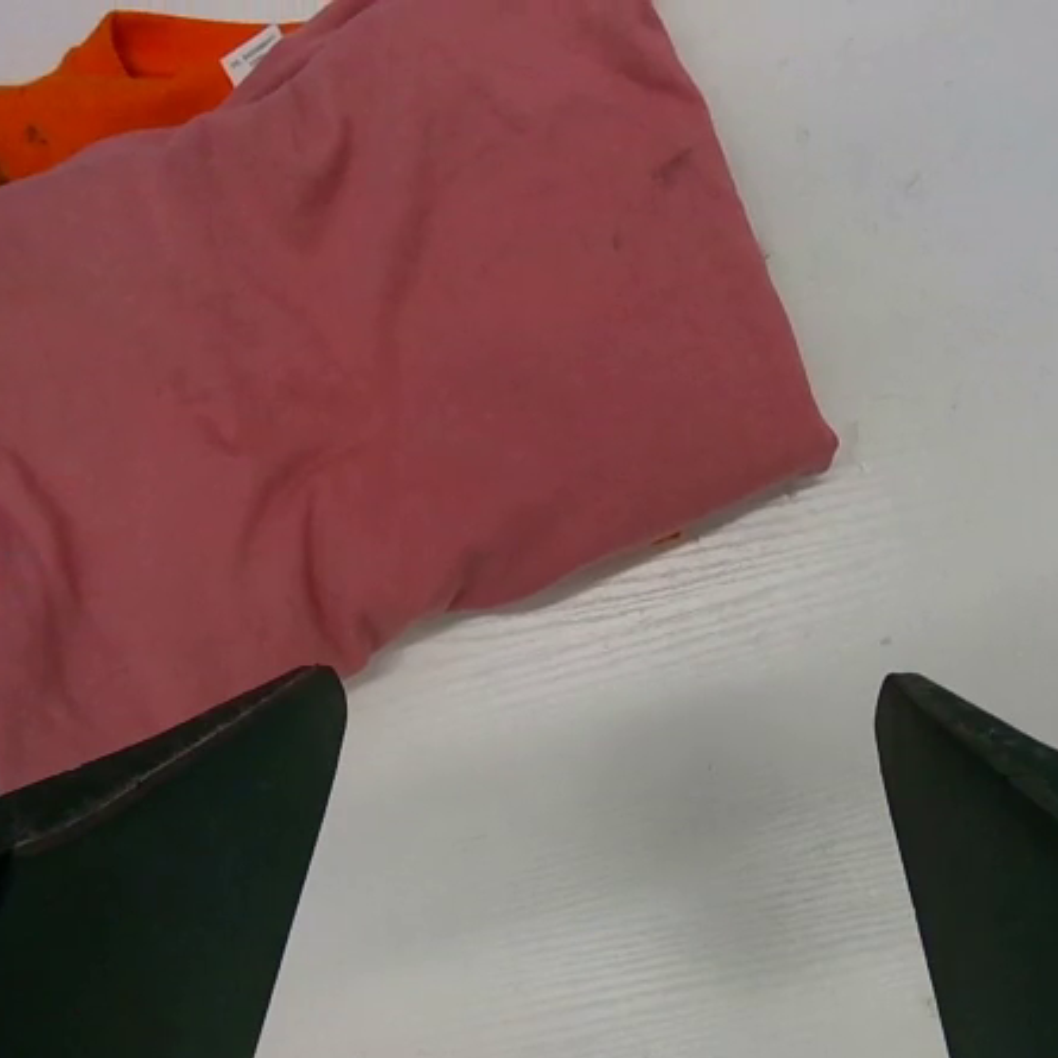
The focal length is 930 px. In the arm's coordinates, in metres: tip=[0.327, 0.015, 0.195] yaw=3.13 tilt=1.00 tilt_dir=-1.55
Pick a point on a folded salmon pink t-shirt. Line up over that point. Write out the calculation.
Folded salmon pink t-shirt: pixel (343, 357)
Going straight down, the gripper lands at: (651, 693)
Gap right in the image: about -0.103 m
Gap up in the image: about 0.111 m
Image right, in the arm's axes = (cos(yaw), sin(yaw)) = (cos(3.13), sin(3.13)) = (-1.000, 0.012)
Image up, in the arm's axes = (-sin(yaw), cos(yaw)) = (-0.012, -1.000)
Move = gap right * image right + gap up * image up = -0.103 * (-1.000, 0.012) + 0.111 * (-0.012, -1.000) = (0.102, -0.112) m
Target = tip + move = (0.327, 0.015) + (0.102, -0.112) = (0.429, -0.097) m
Distance to move = sqrt(0.102^2 + (-0.112)^2) = 0.151 m
Lined up already (within 0.02 m)? 0.151 >= 0.02, so no
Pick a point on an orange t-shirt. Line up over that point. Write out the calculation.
Orange t-shirt: pixel (103, 98)
Going straight down, the gripper lands at: (651, 693)
Gap right in the image: about -0.192 m
Gap up in the image: about 0.204 m
Image right, in the arm's axes = (cos(yaw), sin(yaw)) = (cos(3.13), sin(3.13)) = (-1.000, 0.012)
Image up, in the arm's axes = (-sin(yaw), cos(yaw)) = (-0.012, -1.000)
Move = gap right * image right + gap up * image up = -0.192 * (-1.000, 0.012) + 0.204 * (-0.012, -1.000) = (0.190, -0.206) m
Target = tip + move = (0.327, 0.015) + (0.190, -0.206) = (0.517, -0.191) m
Distance to move = sqrt(0.190^2 + (-0.206)^2) = 0.280 m
Lined up already (within 0.02 m)? 0.280 >= 0.02, so no
